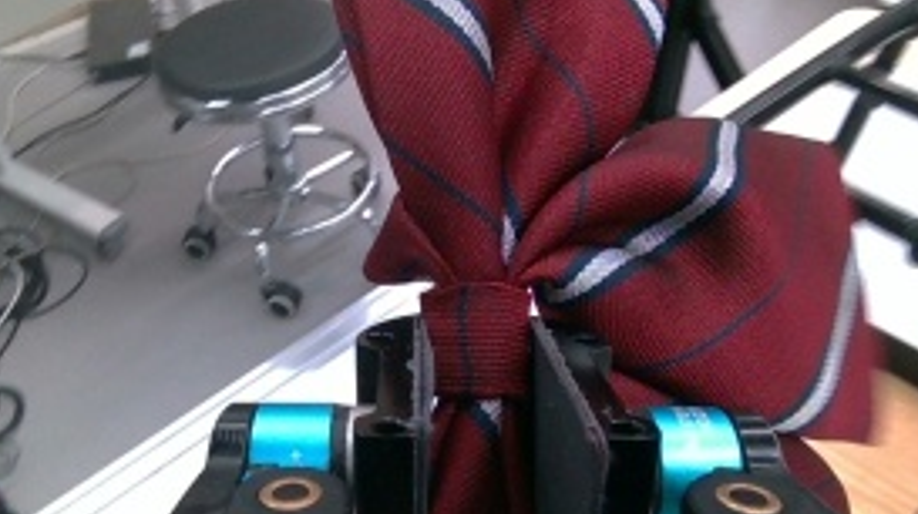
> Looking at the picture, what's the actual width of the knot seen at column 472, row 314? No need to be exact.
13 mm
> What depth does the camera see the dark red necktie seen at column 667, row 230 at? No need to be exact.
98 mm
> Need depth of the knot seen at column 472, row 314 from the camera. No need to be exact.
94 mm
